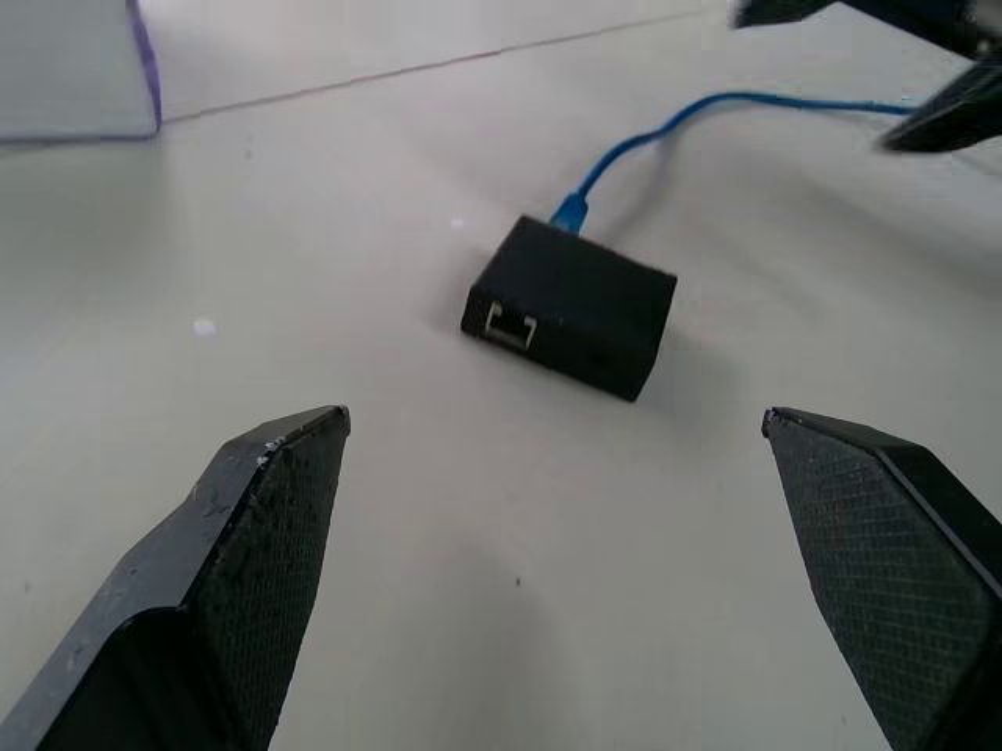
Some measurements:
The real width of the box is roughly 5.5 cm.
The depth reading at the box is 17.8 cm.
